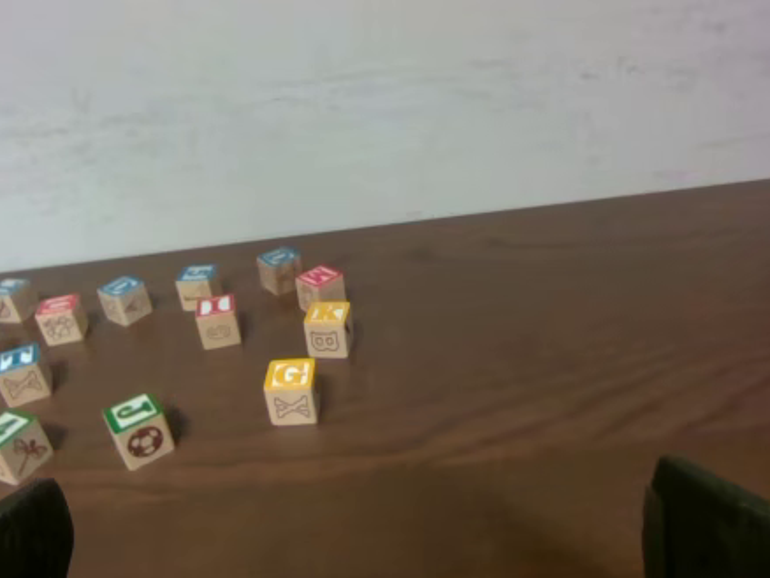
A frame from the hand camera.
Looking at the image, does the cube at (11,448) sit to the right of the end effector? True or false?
false
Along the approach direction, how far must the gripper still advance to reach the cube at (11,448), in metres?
0.197 metres.
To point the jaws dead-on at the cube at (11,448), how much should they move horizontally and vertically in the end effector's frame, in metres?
Left 0.197 metres, down 0.139 metres.
